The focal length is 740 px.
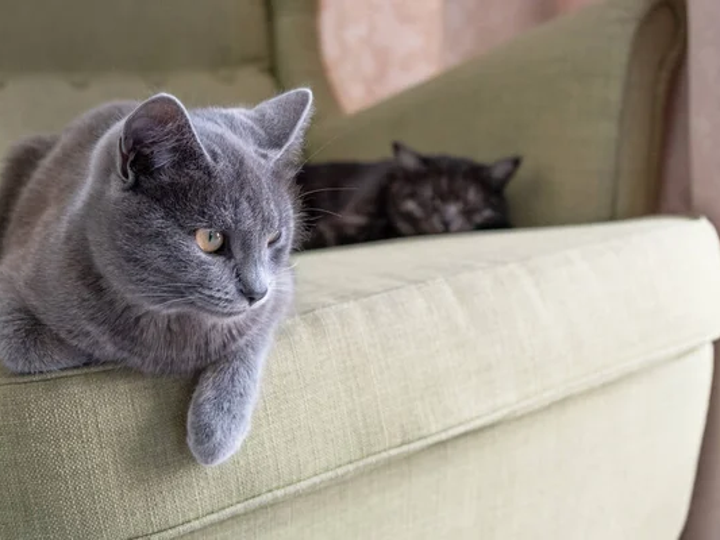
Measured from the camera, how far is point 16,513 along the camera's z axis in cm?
58

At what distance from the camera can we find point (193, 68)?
1786 mm

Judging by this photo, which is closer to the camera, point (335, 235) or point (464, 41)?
point (335, 235)

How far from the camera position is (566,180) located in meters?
1.30

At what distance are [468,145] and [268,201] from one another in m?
0.93

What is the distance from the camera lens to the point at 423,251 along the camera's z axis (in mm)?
1054

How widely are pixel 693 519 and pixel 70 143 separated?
1.06m

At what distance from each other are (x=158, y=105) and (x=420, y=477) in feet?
1.55

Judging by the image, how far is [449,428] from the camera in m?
0.78

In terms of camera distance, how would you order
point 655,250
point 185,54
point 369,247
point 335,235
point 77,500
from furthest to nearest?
point 185,54 > point 335,235 > point 369,247 > point 655,250 > point 77,500

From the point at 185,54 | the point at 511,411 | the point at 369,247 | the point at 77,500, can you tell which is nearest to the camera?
the point at 77,500

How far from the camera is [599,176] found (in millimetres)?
1252

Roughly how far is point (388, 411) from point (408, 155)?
33.2 inches

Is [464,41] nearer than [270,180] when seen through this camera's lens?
No

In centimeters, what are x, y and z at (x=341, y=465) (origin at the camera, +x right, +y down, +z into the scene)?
(-2, 19, 70)

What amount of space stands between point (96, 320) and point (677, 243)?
75 centimetres

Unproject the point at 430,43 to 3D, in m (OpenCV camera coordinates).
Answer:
(0.19, -0.61, 1.98)

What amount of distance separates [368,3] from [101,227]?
4.93ft

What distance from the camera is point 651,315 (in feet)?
3.05

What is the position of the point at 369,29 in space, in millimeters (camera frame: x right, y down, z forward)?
(25, -642, 1968)

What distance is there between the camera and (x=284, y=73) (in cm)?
191

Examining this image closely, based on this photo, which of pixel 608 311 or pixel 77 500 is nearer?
pixel 77 500

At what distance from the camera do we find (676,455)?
1.03 meters
